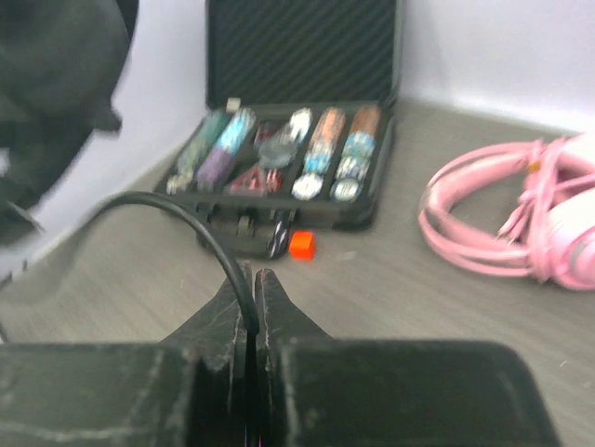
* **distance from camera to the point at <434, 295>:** 18 in
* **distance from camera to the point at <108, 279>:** 22 in
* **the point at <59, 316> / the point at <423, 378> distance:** 25 in
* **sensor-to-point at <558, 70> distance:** 22 in
